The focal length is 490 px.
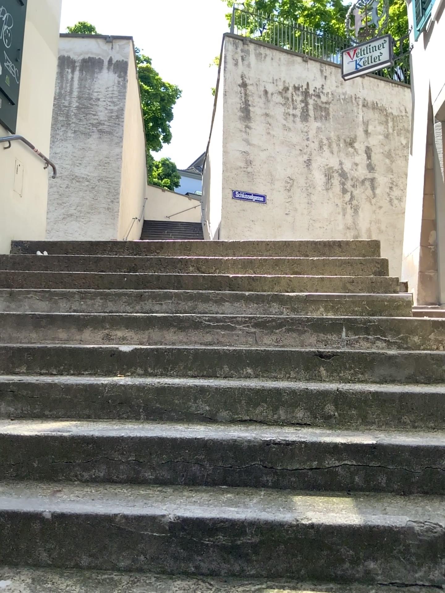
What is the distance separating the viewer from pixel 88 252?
12.8ft

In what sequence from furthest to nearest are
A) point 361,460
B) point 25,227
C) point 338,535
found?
point 25,227 → point 361,460 → point 338,535

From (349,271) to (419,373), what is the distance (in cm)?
129

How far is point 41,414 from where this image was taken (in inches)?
78.5

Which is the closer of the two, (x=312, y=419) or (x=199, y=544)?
(x=199, y=544)

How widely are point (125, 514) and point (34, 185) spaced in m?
3.57

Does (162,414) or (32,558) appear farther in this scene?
(162,414)

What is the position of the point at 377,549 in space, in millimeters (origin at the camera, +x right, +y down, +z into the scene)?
(429, 707, 1373)

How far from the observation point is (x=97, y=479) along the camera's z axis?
1723 millimetres

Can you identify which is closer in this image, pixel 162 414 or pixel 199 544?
pixel 199 544

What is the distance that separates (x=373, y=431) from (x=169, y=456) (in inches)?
29.7

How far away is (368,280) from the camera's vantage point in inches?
130

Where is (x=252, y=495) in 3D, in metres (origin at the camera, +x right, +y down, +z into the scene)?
(0.09, 0.65, 1.59)

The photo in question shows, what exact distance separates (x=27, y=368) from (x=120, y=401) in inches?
21.8

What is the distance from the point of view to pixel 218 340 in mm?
2559

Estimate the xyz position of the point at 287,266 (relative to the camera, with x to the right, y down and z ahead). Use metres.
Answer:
(0.46, -0.20, 3.52)

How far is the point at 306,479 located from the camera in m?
1.69

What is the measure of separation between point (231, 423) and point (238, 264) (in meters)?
1.84

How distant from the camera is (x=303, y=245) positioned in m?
3.88

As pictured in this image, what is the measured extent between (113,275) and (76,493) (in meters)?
2.01

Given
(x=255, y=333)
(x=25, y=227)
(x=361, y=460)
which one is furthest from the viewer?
(x=25, y=227)

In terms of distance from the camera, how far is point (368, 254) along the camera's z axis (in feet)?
11.9

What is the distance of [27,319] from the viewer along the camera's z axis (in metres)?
2.83
